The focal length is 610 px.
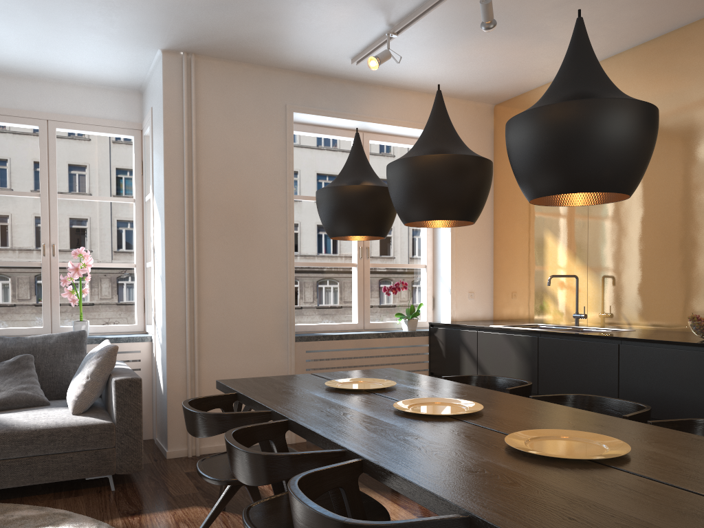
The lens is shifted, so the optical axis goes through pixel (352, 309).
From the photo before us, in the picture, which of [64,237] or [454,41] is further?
[64,237]

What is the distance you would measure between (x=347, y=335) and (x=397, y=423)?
263 centimetres

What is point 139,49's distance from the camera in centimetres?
411

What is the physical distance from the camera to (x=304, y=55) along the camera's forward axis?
4.22 meters

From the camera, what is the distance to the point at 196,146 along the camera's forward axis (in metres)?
4.24

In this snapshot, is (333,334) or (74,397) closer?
(74,397)

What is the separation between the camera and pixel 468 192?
2.21 metres

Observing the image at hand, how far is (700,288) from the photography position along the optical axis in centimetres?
371

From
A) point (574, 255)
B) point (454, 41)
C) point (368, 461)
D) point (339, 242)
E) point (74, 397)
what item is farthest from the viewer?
point (339, 242)

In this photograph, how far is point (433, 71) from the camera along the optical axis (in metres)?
4.55

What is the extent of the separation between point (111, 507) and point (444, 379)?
1936 millimetres

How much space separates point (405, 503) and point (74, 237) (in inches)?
2229

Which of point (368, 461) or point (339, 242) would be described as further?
point (339, 242)

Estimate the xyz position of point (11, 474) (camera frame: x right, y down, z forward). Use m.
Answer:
(-1.83, 0.88, 3.27)

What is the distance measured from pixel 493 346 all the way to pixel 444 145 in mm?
2398

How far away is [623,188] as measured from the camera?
5.34 feet

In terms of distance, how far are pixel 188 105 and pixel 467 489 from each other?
142 inches

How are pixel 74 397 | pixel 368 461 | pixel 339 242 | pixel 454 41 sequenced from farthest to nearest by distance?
pixel 339 242 > pixel 454 41 > pixel 74 397 > pixel 368 461

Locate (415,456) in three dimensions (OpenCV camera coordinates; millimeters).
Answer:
(181, 420, 1734)

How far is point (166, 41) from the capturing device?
13.0ft

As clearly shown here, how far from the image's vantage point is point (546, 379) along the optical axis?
391 centimetres

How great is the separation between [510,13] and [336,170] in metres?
50.3

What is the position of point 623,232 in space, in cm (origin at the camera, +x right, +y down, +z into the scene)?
(187, -54, 420)
